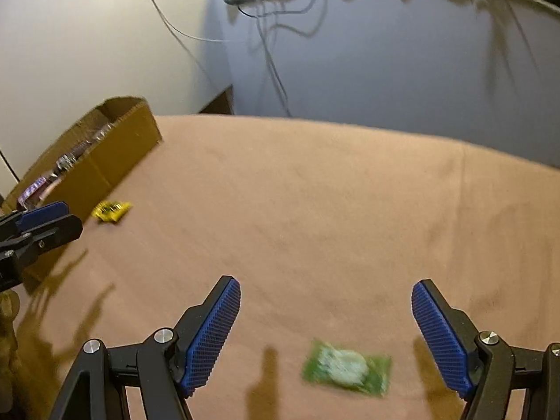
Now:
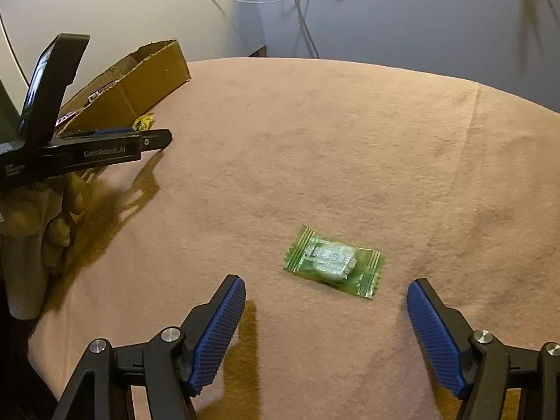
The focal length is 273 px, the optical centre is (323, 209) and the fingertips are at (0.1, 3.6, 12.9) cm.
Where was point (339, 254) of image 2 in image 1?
[351, 361]
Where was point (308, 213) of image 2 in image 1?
[315, 322]
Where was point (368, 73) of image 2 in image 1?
[354, 141]
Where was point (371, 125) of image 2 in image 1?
[364, 210]
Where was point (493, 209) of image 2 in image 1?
[485, 298]
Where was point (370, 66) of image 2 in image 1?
[355, 131]
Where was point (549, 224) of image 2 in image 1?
[536, 299]
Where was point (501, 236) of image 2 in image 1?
[493, 323]
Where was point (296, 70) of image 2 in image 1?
[278, 137]
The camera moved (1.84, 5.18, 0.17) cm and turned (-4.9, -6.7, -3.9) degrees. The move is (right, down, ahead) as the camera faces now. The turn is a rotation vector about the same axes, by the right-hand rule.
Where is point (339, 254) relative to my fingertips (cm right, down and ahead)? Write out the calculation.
In image 1: (351, 361)
Lens distortion: too large to triangulate
Depth ≈ 13.6 cm
Right of the camera = (x − centre x) × depth ÷ focal length = (339 − 323) × 13.6 ÷ 273 = 0.8 cm
Down from the camera = (y − centre y) × depth ÷ focal length = (254 − 209) × 13.6 ÷ 273 = 2.2 cm
From the fingertips = (right, down, depth) − fingertips = (0.8, 2.2, 13.6) − (0.1, 3.6, 12.9) = (0.7, -1.4, 0.7) cm
Would closing now pinch that exact spot? maybe
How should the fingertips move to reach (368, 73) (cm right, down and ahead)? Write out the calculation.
In image 1: (354, 141)
Lens distortion: too large to triangulate
Depth ≈ 25.1 cm
Right of the camera ≈ 4.6 cm
Down from the camera ≈ -13.8 cm
From the fingertips = (right, down, depth) − fingertips = (4.6, -13.8, 25.1) − (0.1, 3.6, 12.9) = (4.5, -17.4, 12.2) cm
Would closing now pinch that exact spot? no
